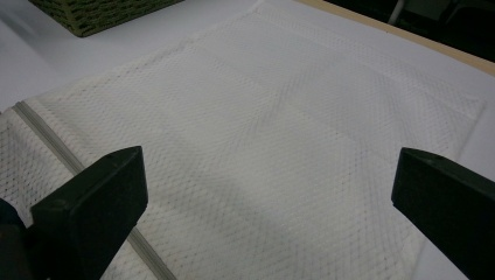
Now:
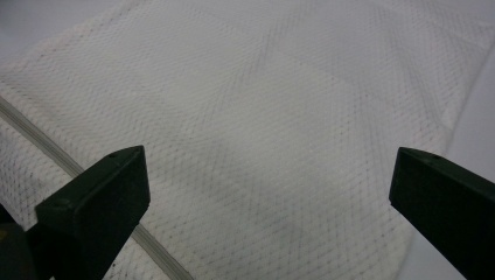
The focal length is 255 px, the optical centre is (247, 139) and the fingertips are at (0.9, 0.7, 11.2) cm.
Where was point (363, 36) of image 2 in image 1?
[365, 98]
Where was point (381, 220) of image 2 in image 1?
[377, 268]
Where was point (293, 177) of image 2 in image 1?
[298, 220]
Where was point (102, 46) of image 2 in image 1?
[135, 86]
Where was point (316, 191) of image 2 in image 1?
[319, 235]
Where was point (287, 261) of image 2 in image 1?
out of view
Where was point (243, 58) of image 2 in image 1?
[258, 108]
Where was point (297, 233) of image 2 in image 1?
[299, 274]
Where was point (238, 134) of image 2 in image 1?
[250, 176]
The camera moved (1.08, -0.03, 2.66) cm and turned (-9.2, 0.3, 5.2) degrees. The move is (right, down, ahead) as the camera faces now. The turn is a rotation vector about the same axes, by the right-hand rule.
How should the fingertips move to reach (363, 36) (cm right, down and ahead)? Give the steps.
Same point in image 1: (365, 98)
Lens distortion: small
Without the rotation = (365, 98) rotated by (9.2, -0.3, -5.2) degrees = (362, 44)
Disparity in y = 44 - 36 = 8 px, too small to triangulate
Depth ≈ 29.1 cm
Right of the camera ≈ 13.4 cm
Down from the camera ≈ -11.9 cm
Offset = (right, down, depth) - fingertips = (13.4, -11.9, 29.1) - (0.9, 0.7, 11.2) = (12.5, -12.6, 17.9) cm
Would closing now pinch that exact spot? no
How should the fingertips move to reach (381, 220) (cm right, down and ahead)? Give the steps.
Same point in image 1: (377, 268)
Lens distortion: small
Without the rotation = (377, 268) rotated by (9.2, -0.3, -5.2) degrees = (376, 209)
Disparity in y = 209 - 220 = -11 px
Pixels from centre = 209 - 139 = 70 px
Depth = (focal length × move down - pixels from centre × move ahead) / disparity = (255 × (-0.03) - 70 × 2.66) / (-11) = (-7.65 - 186.2) / (-11) = -193.85 / (-11) = 17.6 cm
Right of the camera = (x - centre x) × depth / focal length = (381 - 247) × 17.6 / 255 = 9.2 cm
Down from the camera = (y - centre y) × depth / focal length = (220 - 139) × 17.6 / 255 = 5.6 cm
Offset = (right, down, depth) - fingertips = (9.2, 5.6, 17.6) - (0.9, 0.7, 11.2) = (8.3, 4.9, 6.4) cm
Would closing now pinch that exact spot? no
